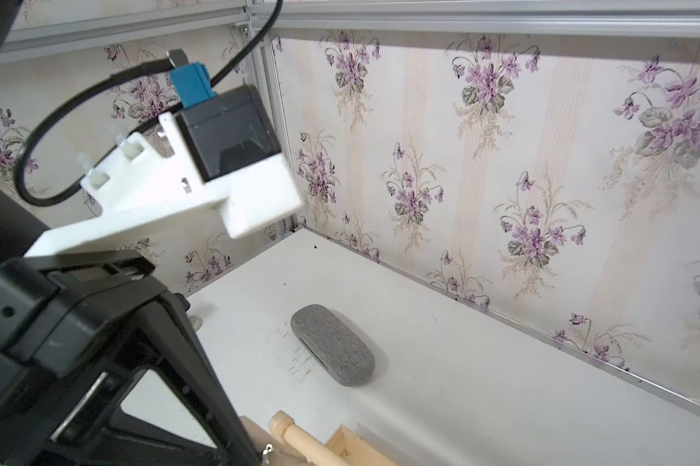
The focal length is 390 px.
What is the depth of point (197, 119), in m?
0.13
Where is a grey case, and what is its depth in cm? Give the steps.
Position in the image: (337, 347)
Edges: (317, 359), (350, 330)
Size in the image = √((350 − 317)² + (359 − 330)²) = 44 px
True size ≈ 6.1 cm
Depth = focal length × true size ÷ size in the image = 390 × 6.1 ÷ 44 = 54.1 cm
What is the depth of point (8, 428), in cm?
12.7
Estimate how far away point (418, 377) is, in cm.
53.7
